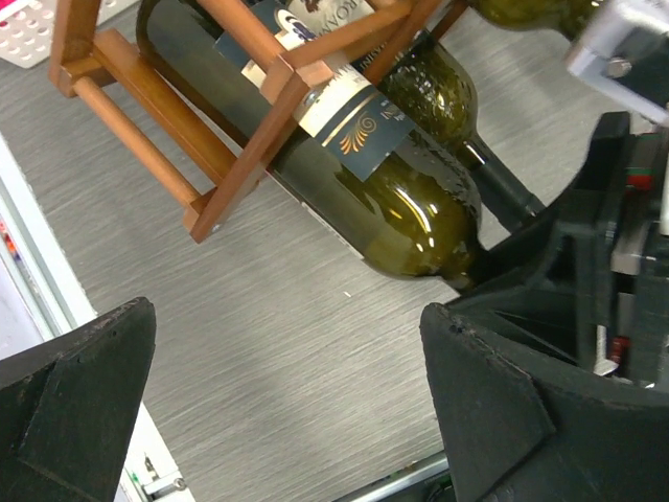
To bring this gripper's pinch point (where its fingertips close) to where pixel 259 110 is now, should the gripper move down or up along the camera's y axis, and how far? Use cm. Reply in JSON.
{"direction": "up", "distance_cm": 8.9}

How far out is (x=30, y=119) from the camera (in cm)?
39.8

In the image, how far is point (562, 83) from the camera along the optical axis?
41.1 cm

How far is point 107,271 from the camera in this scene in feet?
1.33

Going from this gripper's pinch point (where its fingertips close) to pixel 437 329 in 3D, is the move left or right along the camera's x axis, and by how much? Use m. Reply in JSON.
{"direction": "right", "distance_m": 0.046}

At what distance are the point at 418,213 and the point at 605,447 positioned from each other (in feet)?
0.58

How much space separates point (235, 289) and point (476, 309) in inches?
9.23

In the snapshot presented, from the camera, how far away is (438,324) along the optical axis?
0.13 m

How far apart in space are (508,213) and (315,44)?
0.652 feet

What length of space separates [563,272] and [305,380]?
278 mm

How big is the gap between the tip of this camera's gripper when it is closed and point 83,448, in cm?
7.1

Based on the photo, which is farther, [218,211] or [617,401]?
[218,211]

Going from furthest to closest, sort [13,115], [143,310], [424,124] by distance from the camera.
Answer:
1. [13,115]
2. [424,124]
3. [143,310]

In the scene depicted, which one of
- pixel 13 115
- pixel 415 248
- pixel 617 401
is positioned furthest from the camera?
pixel 13 115

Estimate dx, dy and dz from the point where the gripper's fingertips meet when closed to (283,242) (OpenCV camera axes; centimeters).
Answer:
(-3.1, -2.7, 26.2)

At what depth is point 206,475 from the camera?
41.8cm

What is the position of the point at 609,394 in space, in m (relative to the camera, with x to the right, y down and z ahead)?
(0.043, 0.023, 0.075)

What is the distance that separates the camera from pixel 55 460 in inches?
3.27

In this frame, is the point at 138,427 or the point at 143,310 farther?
the point at 138,427

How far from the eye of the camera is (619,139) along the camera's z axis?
0.629 feet

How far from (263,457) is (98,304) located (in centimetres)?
21.3

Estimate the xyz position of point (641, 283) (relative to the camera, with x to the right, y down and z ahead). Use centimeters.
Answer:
(10.6, 1.2, 16.6)

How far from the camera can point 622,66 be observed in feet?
0.46

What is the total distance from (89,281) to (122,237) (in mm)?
53

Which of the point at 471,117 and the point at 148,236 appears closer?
the point at 471,117

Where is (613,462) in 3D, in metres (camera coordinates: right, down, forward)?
(0.037, 0.028, 0.063)

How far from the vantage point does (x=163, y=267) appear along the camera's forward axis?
40.8 centimetres
